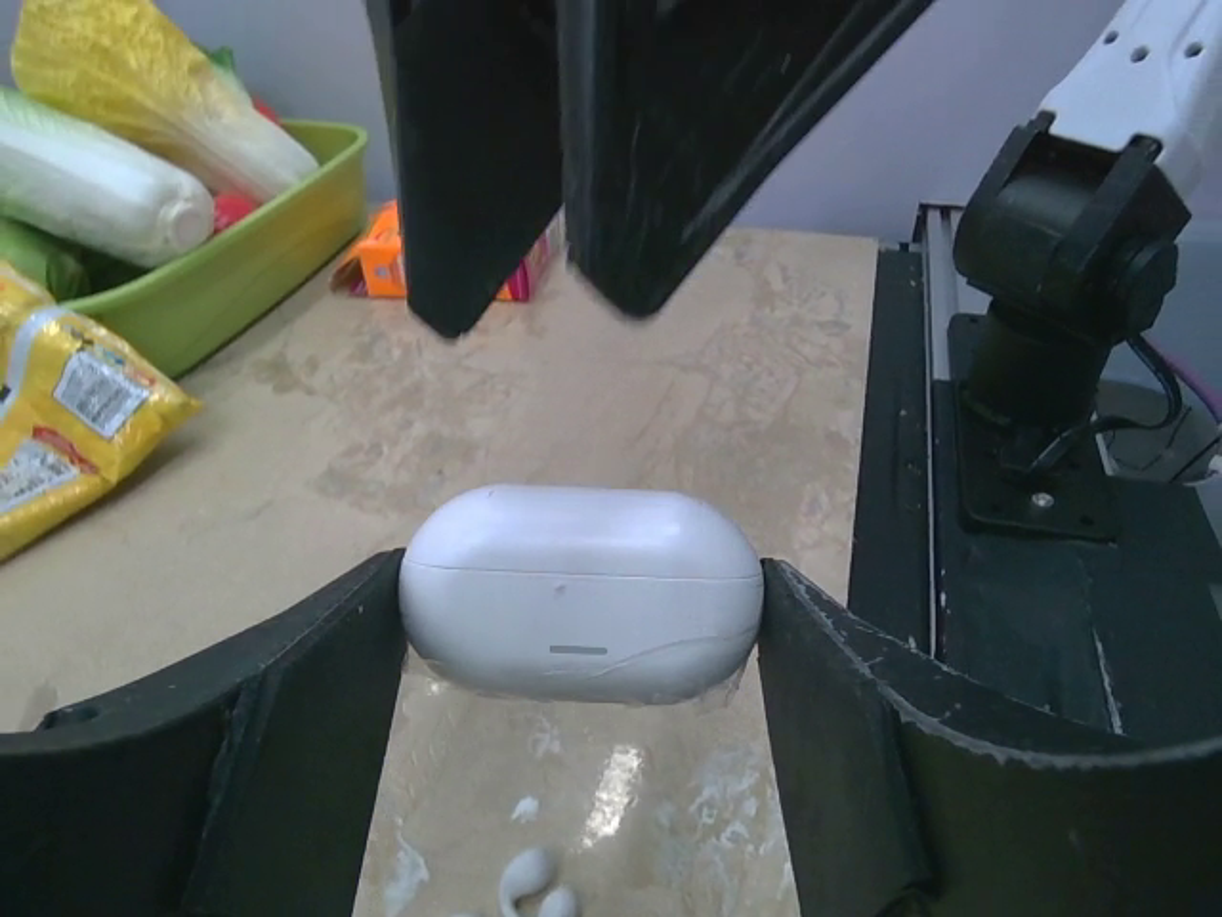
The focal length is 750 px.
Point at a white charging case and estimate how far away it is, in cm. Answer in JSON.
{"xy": [545, 593], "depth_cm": 12.7}
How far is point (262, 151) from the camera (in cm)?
56.1
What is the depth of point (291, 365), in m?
0.52
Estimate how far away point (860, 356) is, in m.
0.49
